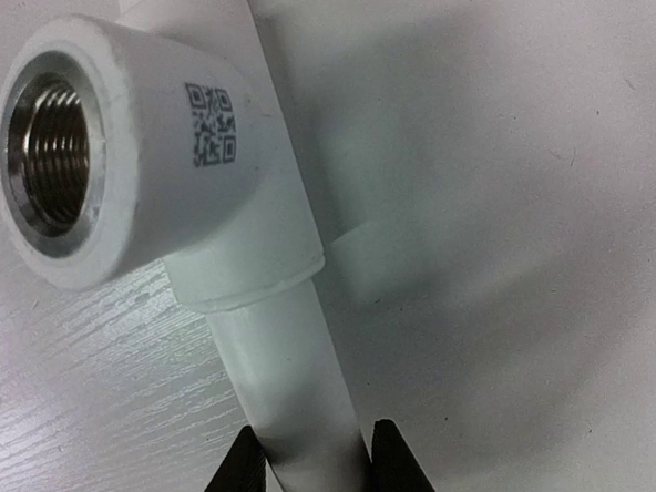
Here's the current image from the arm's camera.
Judging from the image, how far is the spot at pixel (492, 490) from the spot at pixel (546, 442) (centimetres)? Just the number. 3
Can you tell how far the spot at pixel (492, 490) is from the camera (centimetres)? Just the number. 12
What's the distance from my viewpoint to the spot at pixel (639, 314) (centimetres)? Just the number. 11
What distance separates the spot at pixel (155, 290) from the camera (centimetres)? Just the number. 10
